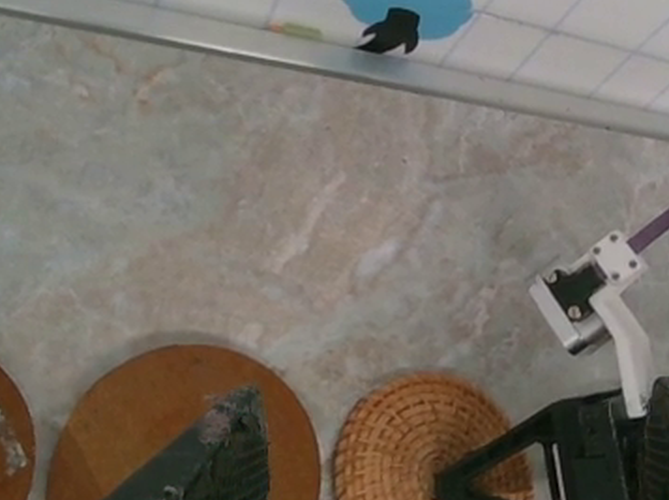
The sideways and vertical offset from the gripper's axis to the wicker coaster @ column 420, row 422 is 1.5 cm left and 20.8 cm down.
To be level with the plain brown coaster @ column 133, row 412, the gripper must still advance 15.2 cm.
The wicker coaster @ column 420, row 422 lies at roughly 36.7 cm from the camera.
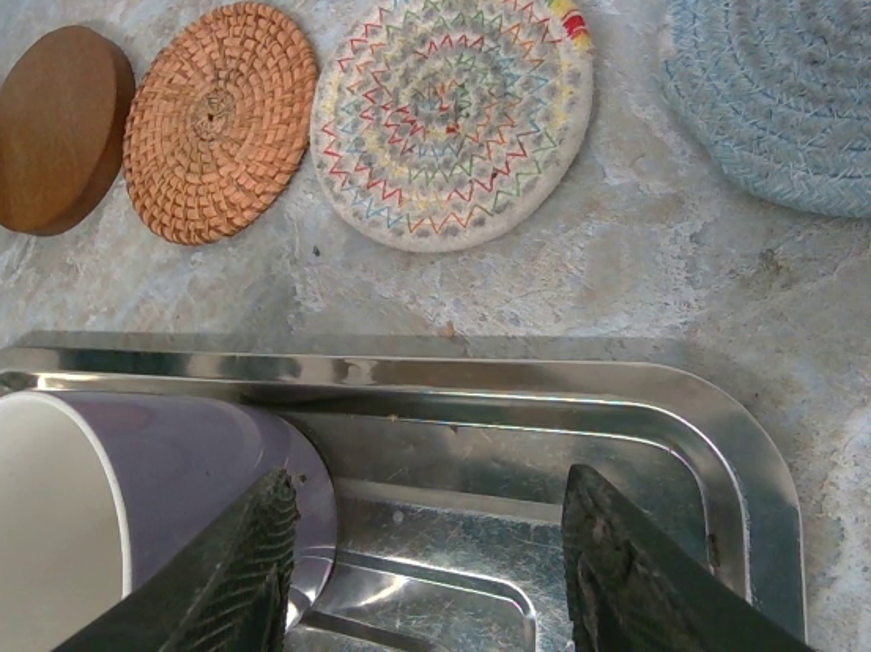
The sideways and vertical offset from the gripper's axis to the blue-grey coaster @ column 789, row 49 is 9.6 cm right and 5.6 cm up.
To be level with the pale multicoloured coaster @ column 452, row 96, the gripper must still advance 14.3 cm.
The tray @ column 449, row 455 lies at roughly 19.2 cm from the camera.
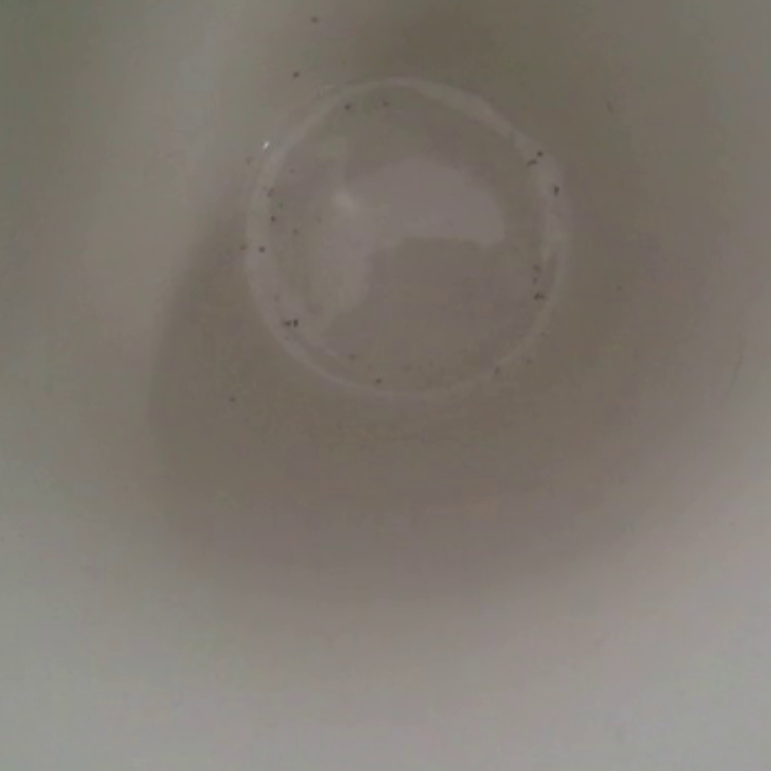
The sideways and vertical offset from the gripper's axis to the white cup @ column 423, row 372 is 0.2 cm left and 1.0 cm up.
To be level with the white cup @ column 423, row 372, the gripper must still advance 5.4 cm.
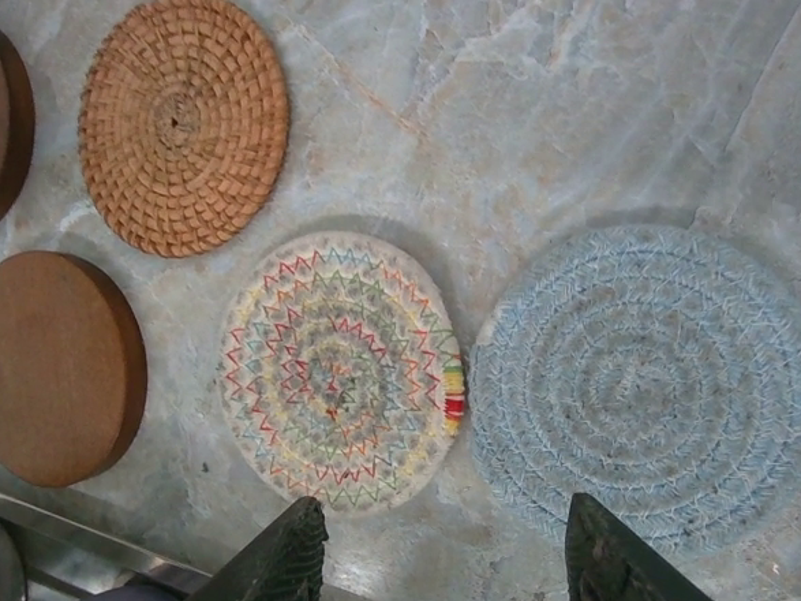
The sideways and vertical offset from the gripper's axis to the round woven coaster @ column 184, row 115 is 10.7 cm left and 5.6 cm up.
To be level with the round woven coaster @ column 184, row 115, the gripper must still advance 16.3 cm.
